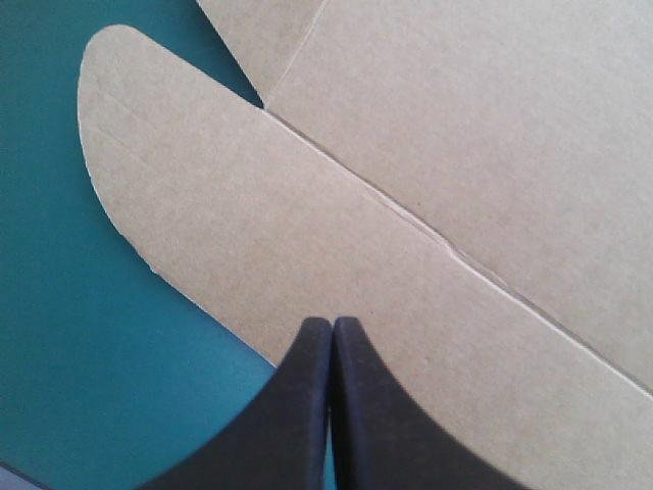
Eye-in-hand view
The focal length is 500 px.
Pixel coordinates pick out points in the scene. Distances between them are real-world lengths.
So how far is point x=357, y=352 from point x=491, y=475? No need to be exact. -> approx 39 mm
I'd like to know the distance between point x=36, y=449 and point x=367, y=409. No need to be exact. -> About 249 mm.
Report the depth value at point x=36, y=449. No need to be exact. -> The camera is 256 mm from point x=36, y=449.
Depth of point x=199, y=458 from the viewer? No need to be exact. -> Somewhere near 65 mm.
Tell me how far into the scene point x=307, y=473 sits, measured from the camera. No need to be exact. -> Its depth is about 61 mm.
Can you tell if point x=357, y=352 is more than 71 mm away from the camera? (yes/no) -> yes
